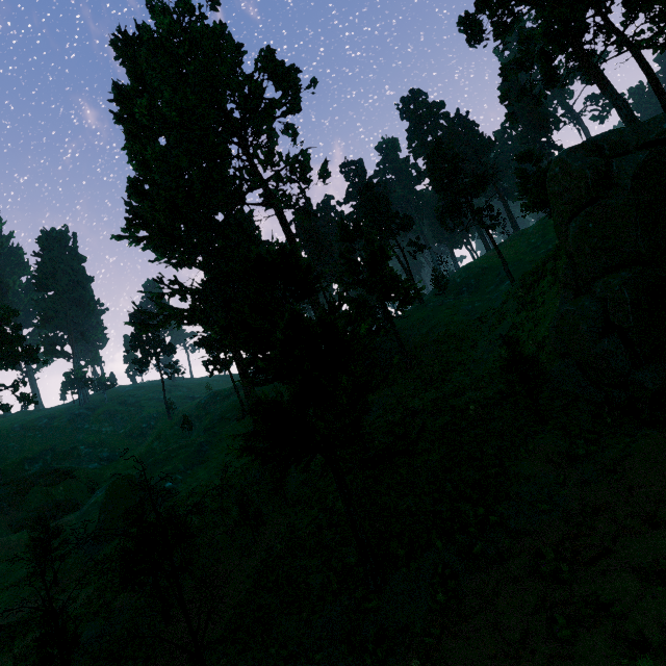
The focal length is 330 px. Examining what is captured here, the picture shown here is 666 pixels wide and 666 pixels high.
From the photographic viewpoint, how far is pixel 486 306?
3712cm

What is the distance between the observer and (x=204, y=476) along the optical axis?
36.1 meters

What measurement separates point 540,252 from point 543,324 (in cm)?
4381

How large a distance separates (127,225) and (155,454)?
38.8 metres

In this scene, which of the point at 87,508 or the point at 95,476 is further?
the point at 95,476

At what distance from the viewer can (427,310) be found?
47219mm

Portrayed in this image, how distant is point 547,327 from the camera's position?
18.5 meters

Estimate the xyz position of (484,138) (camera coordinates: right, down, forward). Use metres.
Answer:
(30.86, -39.56, 67.88)

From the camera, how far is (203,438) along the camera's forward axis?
4803 centimetres

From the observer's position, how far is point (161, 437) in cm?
6253

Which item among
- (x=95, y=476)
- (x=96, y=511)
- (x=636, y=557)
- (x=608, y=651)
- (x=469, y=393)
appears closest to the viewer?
(x=608, y=651)

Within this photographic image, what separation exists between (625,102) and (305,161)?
3027cm

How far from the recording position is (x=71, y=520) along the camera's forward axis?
38.0m

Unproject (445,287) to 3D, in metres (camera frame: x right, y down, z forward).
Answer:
(19.10, -7.66, 56.34)

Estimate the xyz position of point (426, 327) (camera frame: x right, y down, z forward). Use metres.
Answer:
(11.62, -0.71, 41.56)

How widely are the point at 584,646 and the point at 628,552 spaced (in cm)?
246

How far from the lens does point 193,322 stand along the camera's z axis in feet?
138

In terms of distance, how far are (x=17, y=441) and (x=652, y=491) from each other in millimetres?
94522

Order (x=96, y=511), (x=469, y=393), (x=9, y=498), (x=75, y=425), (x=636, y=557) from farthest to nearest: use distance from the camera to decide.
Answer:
(x=75, y=425) → (x=9, y=498) → (x=96, y=511) → (x=469, y=393) → (x=636, y=557)

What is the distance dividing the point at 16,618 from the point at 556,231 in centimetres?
4376

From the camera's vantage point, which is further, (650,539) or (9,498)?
(9,498)

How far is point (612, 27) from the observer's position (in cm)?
3055

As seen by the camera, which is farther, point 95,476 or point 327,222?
point 327,222
